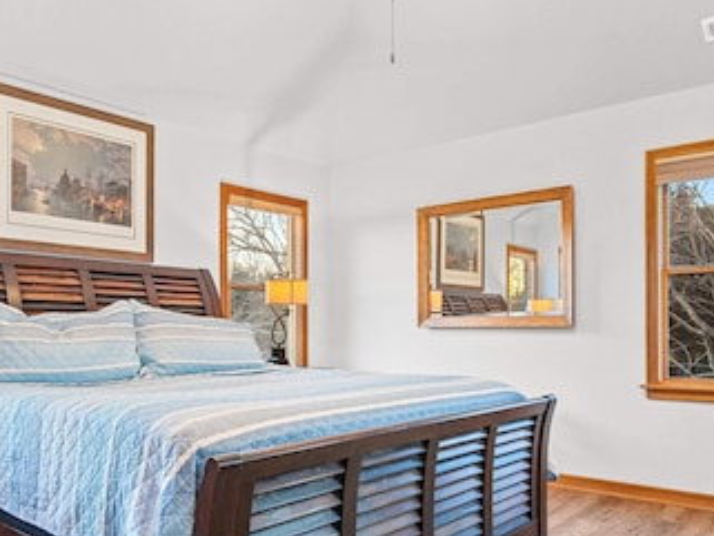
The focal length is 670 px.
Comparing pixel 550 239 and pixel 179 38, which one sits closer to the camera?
pixel 179 38

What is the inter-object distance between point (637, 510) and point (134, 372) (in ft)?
10.3

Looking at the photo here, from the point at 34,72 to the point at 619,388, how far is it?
166 inches

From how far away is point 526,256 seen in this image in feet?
17.1

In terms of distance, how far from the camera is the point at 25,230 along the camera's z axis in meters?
3.76

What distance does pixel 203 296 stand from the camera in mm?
4698

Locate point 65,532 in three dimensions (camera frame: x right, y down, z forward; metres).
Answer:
(-0.92, 0.83, 1.90)

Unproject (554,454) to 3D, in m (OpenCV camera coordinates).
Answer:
(1.37, 1.36, 5.01)

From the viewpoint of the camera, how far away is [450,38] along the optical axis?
4.54 meters

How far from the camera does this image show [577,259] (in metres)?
5.00

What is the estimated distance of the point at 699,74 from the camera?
461 cm

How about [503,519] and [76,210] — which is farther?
[76,210]

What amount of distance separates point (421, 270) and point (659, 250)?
167 centimetres

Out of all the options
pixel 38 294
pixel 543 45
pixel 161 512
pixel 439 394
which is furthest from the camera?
pixel 543 45

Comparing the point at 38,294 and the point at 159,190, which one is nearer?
the point at 38,294

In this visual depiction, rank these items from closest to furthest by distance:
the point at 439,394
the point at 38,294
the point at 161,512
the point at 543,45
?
1. the point at 161,512
2. the point at 439,394
3. the point at 38,294
4. the point at 543,45

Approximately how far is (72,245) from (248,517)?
291 cm

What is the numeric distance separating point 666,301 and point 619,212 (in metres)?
0.65

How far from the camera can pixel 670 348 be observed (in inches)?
186

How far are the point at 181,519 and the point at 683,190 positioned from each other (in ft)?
13.8

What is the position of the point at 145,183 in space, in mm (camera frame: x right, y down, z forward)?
(-1474, -583, 4517)

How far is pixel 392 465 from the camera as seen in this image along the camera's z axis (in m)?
2.27

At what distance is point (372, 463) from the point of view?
85.5 inches
